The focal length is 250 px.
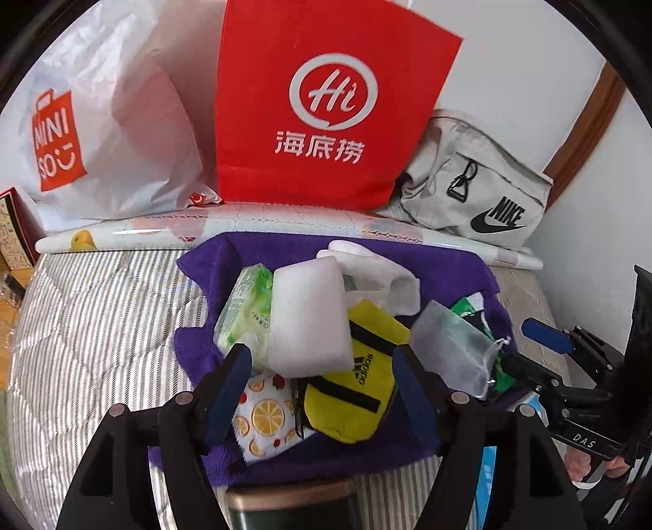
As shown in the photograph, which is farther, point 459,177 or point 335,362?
point 459,177

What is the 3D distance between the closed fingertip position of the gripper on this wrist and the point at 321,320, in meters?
0.033

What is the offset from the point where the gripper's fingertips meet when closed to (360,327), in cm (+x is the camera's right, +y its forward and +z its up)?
(3.0, 5.7, 0.0)

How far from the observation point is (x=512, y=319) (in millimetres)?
314

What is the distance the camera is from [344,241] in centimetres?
24.0

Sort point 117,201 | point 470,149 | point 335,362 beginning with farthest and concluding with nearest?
point 470,149 → point 117,201 → point 335,362

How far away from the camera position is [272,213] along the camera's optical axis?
25.0cm

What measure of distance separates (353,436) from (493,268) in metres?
0.377

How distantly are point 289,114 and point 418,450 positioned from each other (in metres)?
0.322

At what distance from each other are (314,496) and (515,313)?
40.2cm

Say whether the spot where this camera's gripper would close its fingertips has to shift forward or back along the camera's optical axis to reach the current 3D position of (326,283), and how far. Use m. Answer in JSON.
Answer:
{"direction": "forward", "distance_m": 0.045}

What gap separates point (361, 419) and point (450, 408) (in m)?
0.111

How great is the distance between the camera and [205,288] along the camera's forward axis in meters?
0.215

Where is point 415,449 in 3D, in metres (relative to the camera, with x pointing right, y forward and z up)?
(0.074, 0.156, -0.132)

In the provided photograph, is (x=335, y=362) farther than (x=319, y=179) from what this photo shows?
No

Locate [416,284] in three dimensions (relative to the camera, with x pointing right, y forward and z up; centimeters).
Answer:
(9.8, 24.8, -0.3)

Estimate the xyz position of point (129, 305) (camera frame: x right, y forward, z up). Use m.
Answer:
(-0.188, 0.191, -0.023)

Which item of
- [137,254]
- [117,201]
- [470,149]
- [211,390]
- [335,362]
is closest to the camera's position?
[211,390]

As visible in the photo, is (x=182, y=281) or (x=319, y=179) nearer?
(x=182, y=281)

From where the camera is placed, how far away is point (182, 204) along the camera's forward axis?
9.45 inches

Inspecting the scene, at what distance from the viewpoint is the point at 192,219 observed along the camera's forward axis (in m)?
0.219

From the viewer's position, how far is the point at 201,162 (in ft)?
0.843

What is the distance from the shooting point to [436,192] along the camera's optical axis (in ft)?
0.995

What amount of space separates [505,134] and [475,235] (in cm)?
25.9

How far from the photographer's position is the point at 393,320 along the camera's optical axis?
195 millimetres

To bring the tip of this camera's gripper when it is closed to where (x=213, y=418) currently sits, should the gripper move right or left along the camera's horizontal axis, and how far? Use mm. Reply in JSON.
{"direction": "left", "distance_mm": 36}

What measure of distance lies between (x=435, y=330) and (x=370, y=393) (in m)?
0.114
